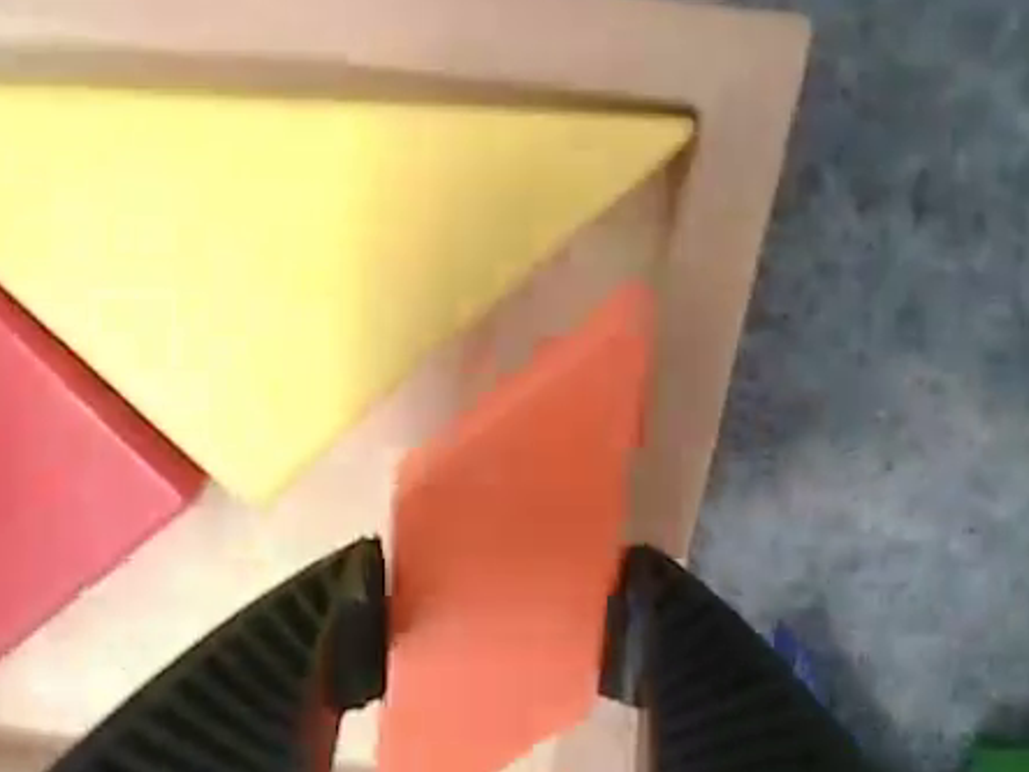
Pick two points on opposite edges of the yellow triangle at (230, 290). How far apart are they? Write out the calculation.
Actual size ~ 4.8 cm
Edges: (223, 488), (239, 92)
Apparent size = sqrt((239 - 223)**2 + (488 - 92)**2) = 396 px
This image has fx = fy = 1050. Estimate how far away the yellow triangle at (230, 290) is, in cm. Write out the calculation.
Distance = focal length * actual size / apparent size = 1050 * 4.8 / 396 = 12.7 cm
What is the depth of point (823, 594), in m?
0.144
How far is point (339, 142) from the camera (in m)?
0.112
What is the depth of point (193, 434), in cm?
12.8
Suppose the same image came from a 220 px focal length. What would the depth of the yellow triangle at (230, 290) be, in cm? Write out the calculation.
Distance = focal length * actual size / apparent size = 220 * 4.8 / 396 = 2.7 cm
